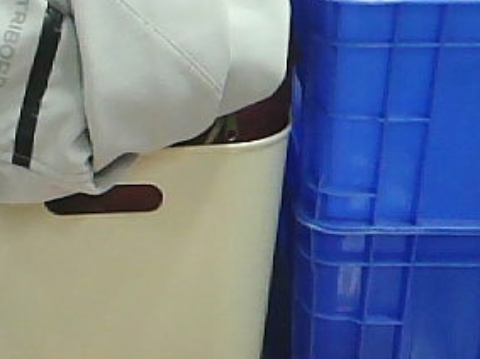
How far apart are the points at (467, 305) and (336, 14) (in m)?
0.240
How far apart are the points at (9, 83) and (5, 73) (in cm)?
0.6
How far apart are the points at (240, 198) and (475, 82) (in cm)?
17.0
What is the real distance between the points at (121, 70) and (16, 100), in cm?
5.6
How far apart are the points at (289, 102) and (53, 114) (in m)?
0.209
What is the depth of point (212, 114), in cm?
46.3
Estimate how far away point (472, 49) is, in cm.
52.8
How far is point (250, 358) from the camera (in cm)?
62.7
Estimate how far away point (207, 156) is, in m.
0.538
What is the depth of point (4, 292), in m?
0.572
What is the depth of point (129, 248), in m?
0.565
